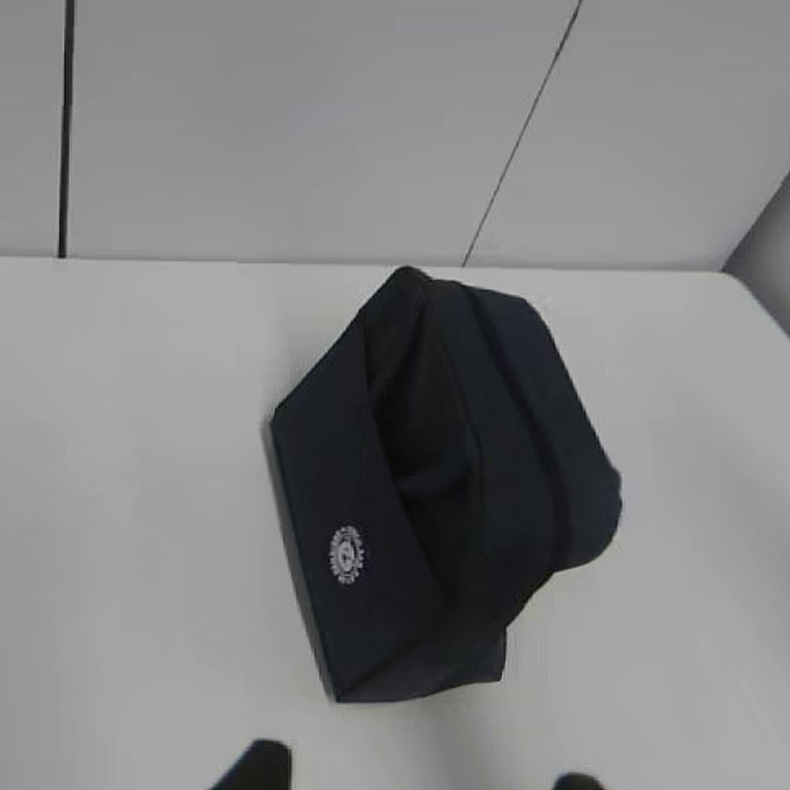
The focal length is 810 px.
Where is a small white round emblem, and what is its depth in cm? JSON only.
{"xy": [349, 555], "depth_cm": 42.9}
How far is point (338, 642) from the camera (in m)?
0.421
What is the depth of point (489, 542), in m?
0.366
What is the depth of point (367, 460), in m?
0.435
